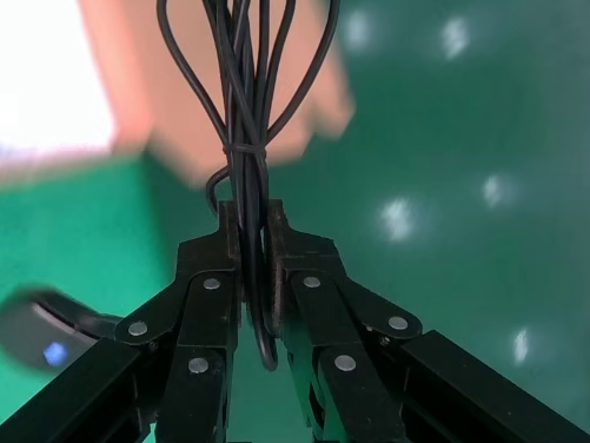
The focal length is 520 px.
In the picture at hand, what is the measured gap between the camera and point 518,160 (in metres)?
0.80

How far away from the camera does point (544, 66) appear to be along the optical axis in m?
0.81

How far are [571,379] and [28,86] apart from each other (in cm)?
87.4

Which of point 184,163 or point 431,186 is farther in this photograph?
point 431,186

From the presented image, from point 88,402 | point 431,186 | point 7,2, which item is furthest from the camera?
point 431,186

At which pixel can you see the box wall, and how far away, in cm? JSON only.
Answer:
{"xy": [11, 177], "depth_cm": 35.7}

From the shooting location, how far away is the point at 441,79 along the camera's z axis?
2.377 ft

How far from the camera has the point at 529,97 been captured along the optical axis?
0.80 m

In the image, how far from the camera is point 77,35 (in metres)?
0.40

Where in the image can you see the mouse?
(40,338)

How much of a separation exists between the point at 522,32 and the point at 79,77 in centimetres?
64.3

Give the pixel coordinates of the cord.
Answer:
(252,66)

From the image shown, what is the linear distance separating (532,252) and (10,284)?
730mm

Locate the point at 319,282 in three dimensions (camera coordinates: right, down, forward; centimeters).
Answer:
(0.5, 1.3, 11.5)

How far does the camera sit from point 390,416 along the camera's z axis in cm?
8.0

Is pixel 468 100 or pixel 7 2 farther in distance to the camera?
pixel 468 100

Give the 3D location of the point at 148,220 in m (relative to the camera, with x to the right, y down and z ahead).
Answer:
(-0.129, 0.000, 0.439)

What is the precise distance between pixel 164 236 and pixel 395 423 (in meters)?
0.39

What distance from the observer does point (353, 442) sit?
0.246 ft

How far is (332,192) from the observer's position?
0.60 meters
